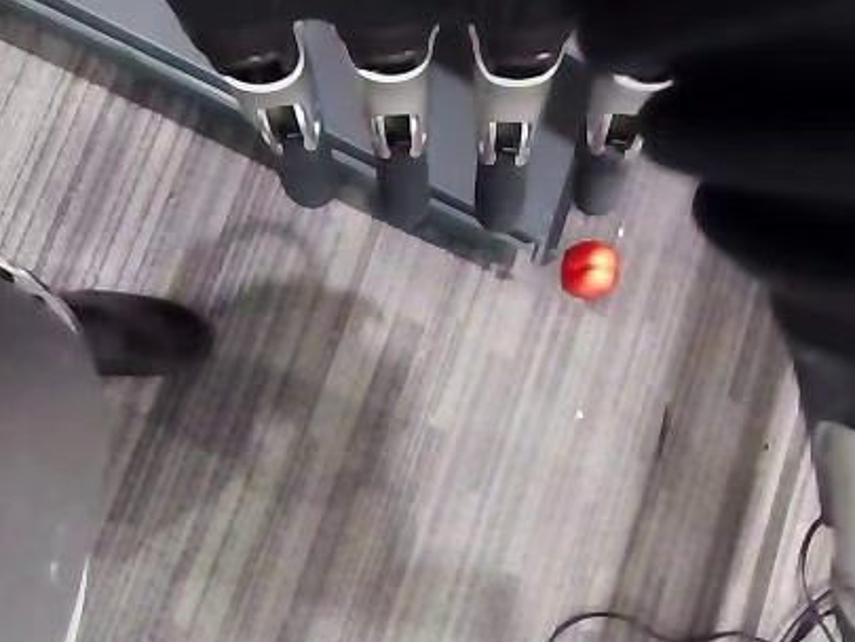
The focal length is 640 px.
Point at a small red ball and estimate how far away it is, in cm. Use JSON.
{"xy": [590, 271], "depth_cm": 65.0}
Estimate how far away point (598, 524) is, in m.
0.72
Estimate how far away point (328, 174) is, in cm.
15.2
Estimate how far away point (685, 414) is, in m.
0.76
